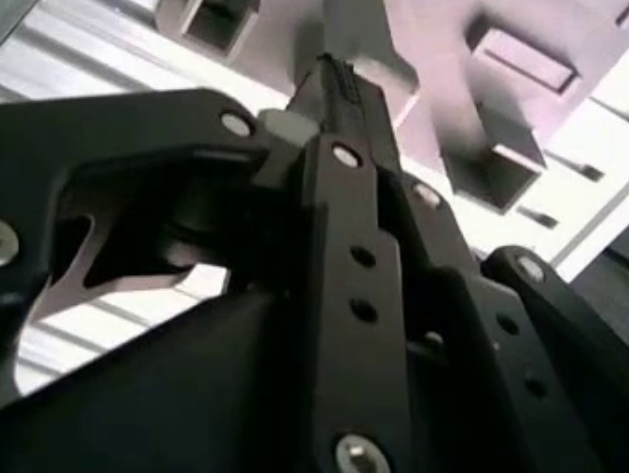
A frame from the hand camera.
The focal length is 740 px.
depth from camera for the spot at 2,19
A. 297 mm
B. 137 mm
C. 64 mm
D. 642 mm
A
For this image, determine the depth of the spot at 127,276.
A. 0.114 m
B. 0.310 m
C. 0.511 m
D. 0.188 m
A
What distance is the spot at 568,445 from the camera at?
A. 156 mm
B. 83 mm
B
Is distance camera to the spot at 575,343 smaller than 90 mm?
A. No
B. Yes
A
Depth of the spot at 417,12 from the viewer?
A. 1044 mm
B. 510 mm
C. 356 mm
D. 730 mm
C
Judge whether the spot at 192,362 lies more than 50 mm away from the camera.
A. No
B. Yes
B
